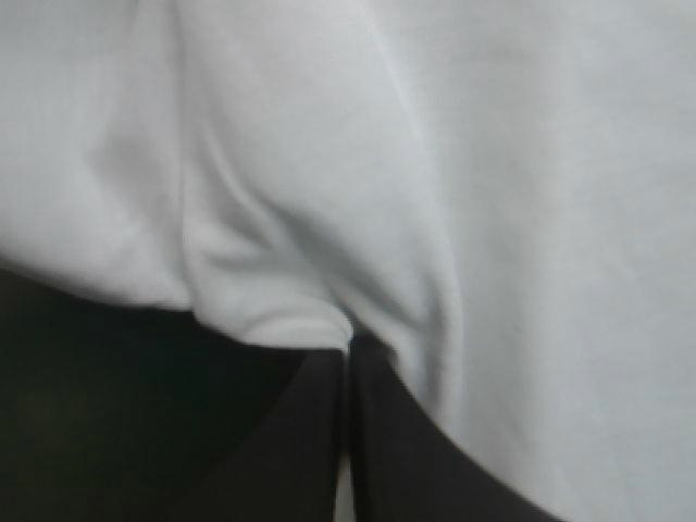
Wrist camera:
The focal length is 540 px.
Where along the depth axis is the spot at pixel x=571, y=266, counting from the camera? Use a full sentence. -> Measured from the camera, the spot at pixel x=571, y=266 is 5.0 in away.
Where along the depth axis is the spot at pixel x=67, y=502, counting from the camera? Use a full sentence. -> Measured from the camera, the spot at pixel x=67, y=502 is 4.7 in away.
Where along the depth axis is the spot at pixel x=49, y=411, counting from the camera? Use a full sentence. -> Measured from the camera, the spot at pixel x=49, y=411 is 4.6 in away.
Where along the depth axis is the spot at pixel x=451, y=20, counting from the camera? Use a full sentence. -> Measured from the camera, the spot at pixel x=451, y=20 is 4.5 in away.
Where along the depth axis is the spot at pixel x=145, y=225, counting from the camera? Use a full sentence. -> Measured from the camera, the spot at pixel x=145, y=225 is 4.3 in away.
